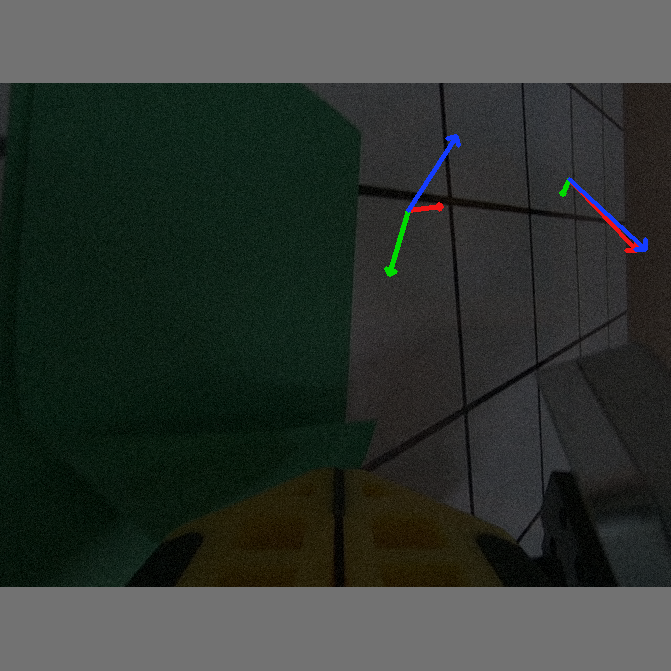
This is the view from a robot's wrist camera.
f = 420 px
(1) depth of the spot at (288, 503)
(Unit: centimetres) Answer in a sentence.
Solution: The distance between the lens and the spot at (288, 503) is 7.4 cm.
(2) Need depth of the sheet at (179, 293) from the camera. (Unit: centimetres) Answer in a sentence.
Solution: The sheet at (179, 293) has a depth from the camera of 10.1 cm.
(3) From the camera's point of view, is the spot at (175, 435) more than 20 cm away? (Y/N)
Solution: N
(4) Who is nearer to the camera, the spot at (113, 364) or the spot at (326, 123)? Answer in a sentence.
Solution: Of the spot at (113, 364) and the spot at (326, 123), the shallower in depth is the spot at (113, 364).
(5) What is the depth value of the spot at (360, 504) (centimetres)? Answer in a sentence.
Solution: Looking through the camera, the spot at (360, 504) is about 7.3 cm away.
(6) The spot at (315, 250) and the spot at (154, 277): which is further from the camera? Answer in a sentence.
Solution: Of the spot at (315, 250) and the spot at (154, 277), the camera is farther from the spot at (315, 250).
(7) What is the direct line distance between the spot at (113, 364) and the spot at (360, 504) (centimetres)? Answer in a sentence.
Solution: A straight line from the spot at (113, 364) to the spot at (360, 504) would be 6.1 cm long.
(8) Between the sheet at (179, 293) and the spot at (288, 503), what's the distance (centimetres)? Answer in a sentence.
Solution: The Euclidean distance from the sheet at (179, 293) to the spot at (288, 503) measures 5.7 cm.
